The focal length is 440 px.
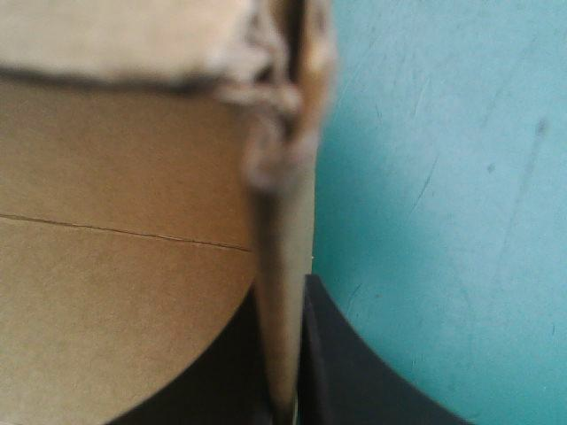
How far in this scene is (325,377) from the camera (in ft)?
0.241

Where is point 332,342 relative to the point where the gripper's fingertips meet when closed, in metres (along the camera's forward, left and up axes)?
(-0.038, -0.008, 0.003)

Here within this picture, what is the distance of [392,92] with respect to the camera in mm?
281

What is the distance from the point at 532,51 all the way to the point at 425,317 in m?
0.174

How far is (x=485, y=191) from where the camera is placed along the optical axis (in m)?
0.269

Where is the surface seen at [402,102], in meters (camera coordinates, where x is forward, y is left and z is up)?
(0.280, -0.077, 0.057)

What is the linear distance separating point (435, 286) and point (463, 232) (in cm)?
3.8

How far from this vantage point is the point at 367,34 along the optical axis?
0.285 m

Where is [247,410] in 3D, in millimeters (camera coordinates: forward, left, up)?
(63, 5, -31)

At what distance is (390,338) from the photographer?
281 millimetres

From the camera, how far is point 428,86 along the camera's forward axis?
27.7cm

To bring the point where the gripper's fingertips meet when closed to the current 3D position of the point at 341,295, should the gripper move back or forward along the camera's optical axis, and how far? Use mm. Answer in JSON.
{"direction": "forward", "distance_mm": 166}

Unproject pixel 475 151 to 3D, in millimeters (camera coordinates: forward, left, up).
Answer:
(270, -118, 25)

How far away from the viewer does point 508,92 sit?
0.266 metres

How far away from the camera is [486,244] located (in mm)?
269

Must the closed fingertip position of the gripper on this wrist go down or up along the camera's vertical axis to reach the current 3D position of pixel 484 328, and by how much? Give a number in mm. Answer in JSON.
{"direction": "down", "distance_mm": 52}

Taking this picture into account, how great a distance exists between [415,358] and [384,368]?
0.744ft

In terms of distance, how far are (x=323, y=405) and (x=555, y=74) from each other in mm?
270

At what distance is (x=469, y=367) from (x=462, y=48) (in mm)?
196

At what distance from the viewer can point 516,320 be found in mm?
266

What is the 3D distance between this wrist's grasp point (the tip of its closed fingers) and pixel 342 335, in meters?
0.036

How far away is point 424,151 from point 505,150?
0.046m
